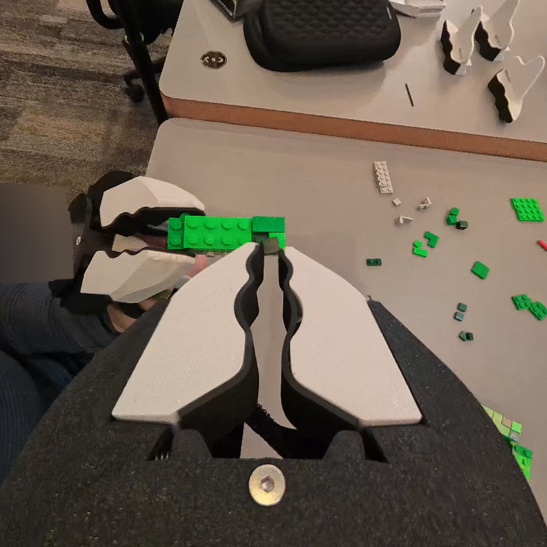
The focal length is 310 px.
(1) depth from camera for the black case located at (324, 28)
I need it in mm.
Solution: 387 mm
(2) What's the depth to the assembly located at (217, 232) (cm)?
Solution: 14.8 cm
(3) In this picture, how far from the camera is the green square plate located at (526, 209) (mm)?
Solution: 395 mm
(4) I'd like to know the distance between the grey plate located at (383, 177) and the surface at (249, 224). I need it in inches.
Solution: 12.0 in
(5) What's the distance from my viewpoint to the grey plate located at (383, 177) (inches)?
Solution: 15.6 in
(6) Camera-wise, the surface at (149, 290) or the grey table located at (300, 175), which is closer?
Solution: The surface at (149, 290)
